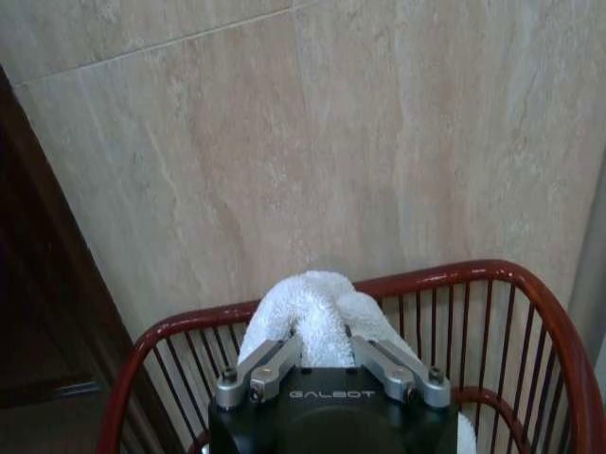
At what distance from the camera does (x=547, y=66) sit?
0.779ft

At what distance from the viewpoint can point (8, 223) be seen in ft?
0.907

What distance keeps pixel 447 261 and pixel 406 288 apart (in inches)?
1.74

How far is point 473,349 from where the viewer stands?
1.102 ft

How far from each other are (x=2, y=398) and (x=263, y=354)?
0.694 meters

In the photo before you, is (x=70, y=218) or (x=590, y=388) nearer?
(x=590, y=388)

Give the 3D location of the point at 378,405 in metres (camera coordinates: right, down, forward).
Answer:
(0.027, 0.050, 0.120)

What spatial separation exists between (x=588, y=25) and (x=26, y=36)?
1.382 ft

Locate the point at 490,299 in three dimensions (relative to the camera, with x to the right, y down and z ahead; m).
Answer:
(0.180, 0.049, 0.306)

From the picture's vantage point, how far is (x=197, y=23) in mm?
230

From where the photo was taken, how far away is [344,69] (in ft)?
0.791

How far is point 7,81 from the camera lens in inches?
9.74

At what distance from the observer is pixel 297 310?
0.165m

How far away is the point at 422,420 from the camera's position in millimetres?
115

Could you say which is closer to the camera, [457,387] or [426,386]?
[426,386]

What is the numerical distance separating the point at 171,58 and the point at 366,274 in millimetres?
223

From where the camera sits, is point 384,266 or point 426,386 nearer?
point 426,386

